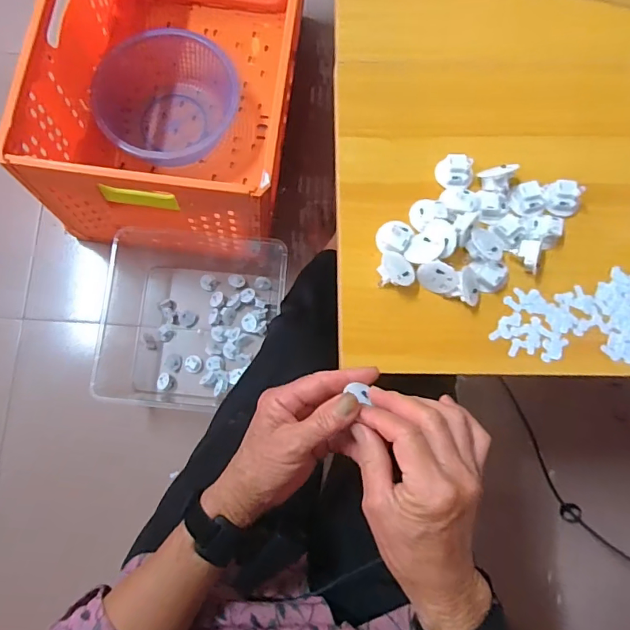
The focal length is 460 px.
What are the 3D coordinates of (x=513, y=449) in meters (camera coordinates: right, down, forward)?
(0.364, 0.253, 0.918)

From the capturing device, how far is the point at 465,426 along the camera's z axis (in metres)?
0.345

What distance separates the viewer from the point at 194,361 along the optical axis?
86.3 centimetres

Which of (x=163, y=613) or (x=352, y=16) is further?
(x=352, y=16)

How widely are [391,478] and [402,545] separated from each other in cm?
4.2

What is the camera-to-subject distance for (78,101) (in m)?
0.818

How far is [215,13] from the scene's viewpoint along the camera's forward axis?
3.358 feet

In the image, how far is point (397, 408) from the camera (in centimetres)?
35.0

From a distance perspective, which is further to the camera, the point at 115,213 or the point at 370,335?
the point at 115,213

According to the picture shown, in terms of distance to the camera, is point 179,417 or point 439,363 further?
point 179,417

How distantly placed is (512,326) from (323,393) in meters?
0.174

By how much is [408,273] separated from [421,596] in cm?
23.6

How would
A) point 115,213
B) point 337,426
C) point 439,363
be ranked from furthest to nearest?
point 115,213
point 439,363
point 337,426

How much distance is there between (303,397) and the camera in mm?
370

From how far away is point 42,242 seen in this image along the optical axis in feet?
2.960

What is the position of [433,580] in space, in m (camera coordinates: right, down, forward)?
(0.073, 0.169, 0.305)

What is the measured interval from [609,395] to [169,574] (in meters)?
0.904

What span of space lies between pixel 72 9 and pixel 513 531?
1208mm

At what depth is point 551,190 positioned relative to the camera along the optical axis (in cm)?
43.3

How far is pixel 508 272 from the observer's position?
0.424 metres

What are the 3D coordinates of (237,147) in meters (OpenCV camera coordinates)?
(-0.170, -0.355, 0.965)

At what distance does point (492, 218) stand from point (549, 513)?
69.4cm

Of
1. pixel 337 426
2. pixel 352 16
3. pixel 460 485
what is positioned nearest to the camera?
pixel 460 485
